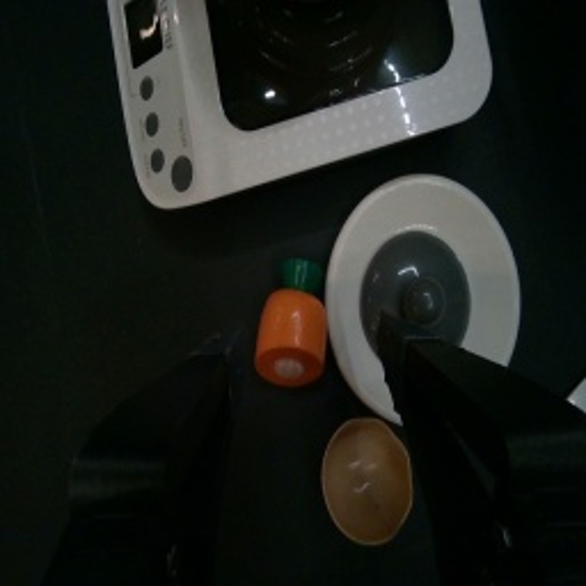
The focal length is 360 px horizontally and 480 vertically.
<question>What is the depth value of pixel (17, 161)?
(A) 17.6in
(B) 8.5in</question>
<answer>(B)</answer>
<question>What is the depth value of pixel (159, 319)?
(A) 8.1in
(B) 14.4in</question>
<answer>(A)</answer>
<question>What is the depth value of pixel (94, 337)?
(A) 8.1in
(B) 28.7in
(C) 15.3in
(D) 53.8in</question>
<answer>(A)</answer>
